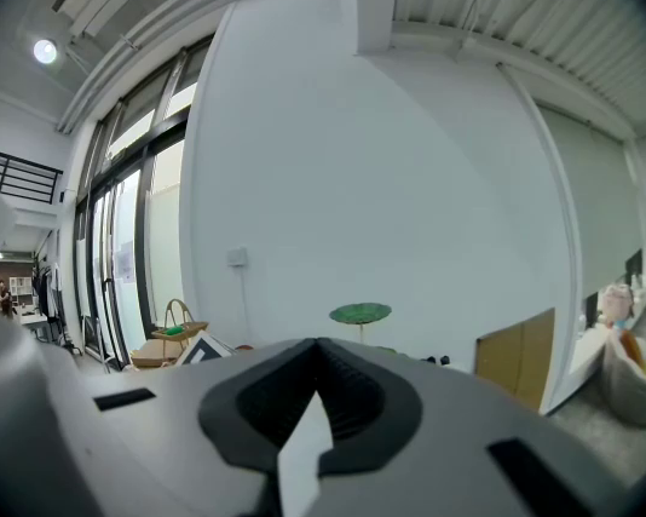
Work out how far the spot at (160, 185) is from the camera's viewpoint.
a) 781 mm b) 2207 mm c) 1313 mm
c) 1313 mm
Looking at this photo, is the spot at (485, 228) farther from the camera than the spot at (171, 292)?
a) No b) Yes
a) No
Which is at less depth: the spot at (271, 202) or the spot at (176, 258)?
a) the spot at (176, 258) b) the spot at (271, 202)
b) the spot at (271, 202)
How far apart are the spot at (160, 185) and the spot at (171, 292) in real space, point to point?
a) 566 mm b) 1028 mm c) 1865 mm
b) 1028 mm
